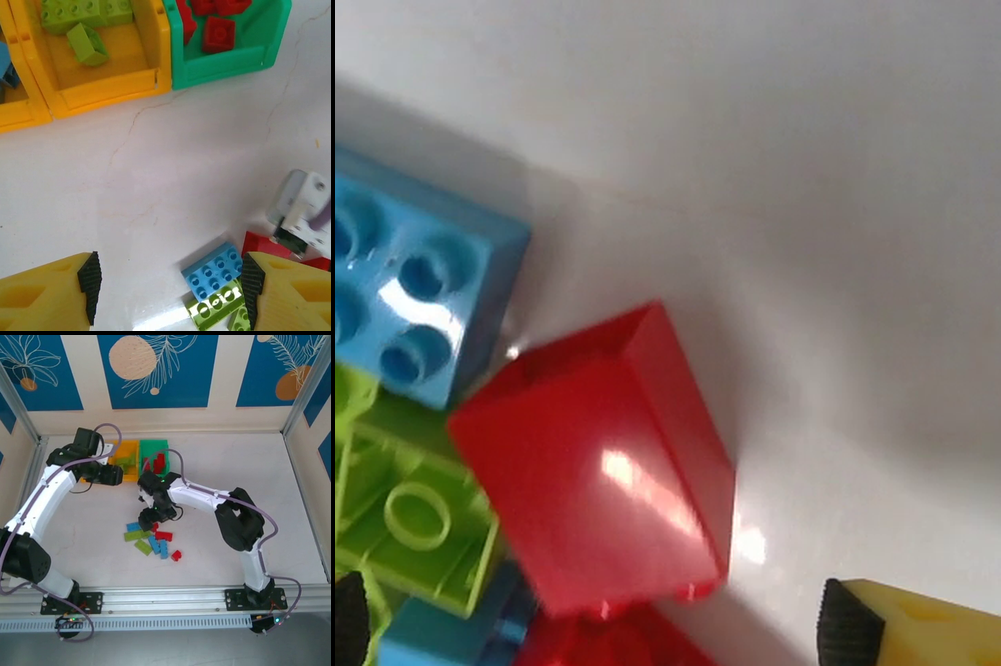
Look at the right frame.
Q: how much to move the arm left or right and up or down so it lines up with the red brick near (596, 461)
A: Slide 0.00 metres right and 0.02 metres up.
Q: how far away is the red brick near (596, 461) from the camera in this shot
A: The depth is 0.09 metres.
